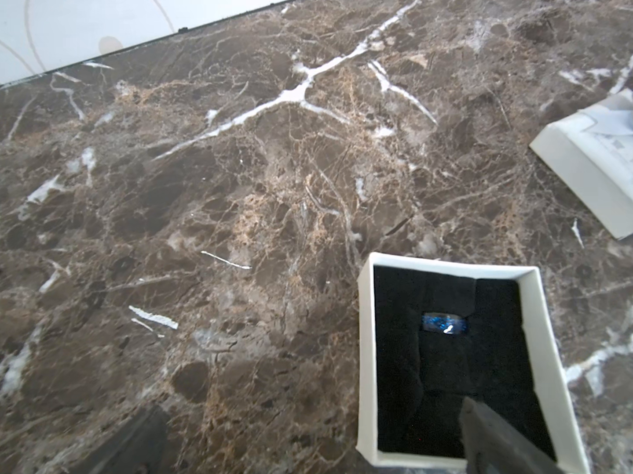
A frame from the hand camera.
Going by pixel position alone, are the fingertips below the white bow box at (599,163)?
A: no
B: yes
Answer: B
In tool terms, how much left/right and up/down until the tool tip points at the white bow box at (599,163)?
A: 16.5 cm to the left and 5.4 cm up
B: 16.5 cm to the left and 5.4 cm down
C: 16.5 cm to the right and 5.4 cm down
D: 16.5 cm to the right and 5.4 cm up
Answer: D
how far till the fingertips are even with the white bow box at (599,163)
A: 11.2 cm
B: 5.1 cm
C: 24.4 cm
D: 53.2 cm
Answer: A
